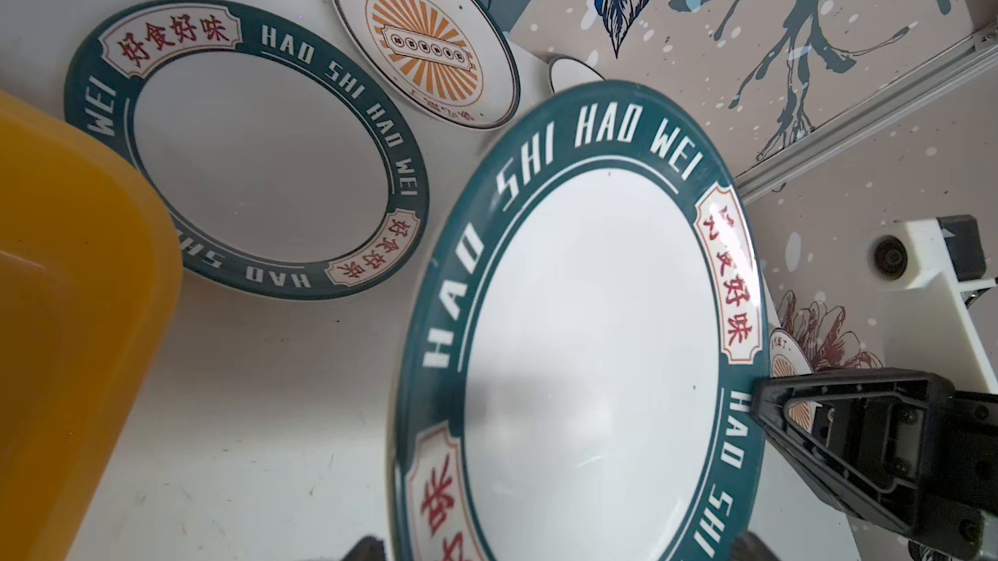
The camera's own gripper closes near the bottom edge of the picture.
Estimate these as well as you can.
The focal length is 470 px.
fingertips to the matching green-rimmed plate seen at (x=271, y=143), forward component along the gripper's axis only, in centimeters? 22.5
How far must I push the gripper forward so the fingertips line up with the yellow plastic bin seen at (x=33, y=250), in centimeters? 11.4
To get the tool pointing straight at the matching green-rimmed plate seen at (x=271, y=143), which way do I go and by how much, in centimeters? left by 16.5 and up by 3.3
